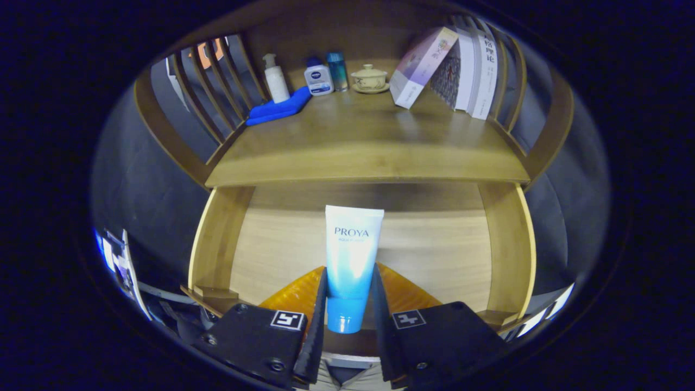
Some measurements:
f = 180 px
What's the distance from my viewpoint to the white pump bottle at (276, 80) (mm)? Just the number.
300
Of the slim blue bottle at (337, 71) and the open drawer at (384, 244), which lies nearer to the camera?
open drawer
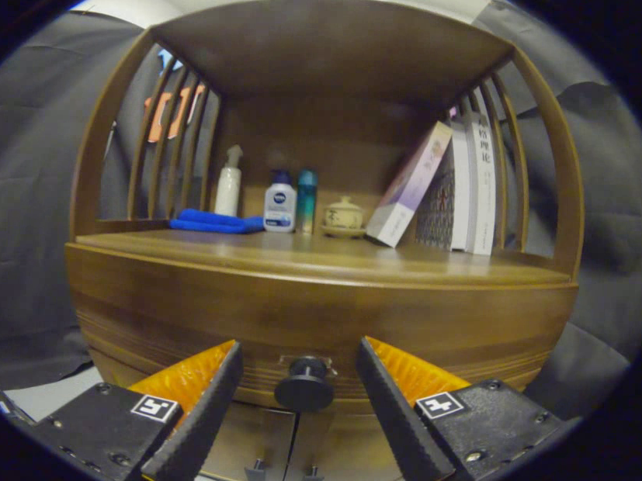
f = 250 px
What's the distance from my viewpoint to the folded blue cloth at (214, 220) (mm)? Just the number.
374
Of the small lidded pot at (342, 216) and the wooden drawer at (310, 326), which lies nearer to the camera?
wooden drawer
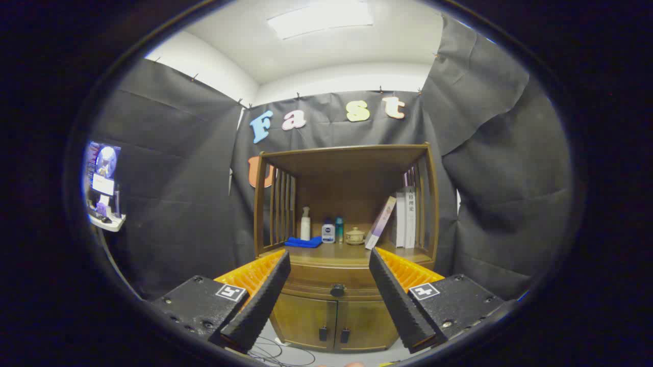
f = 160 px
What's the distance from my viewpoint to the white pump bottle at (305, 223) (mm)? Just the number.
741
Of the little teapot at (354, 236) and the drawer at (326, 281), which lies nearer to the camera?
drawer
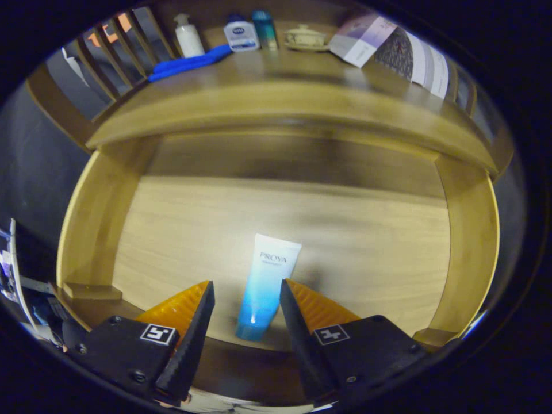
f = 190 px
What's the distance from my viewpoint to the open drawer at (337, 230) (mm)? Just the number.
199
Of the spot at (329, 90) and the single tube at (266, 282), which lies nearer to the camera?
spot at (329, 90)
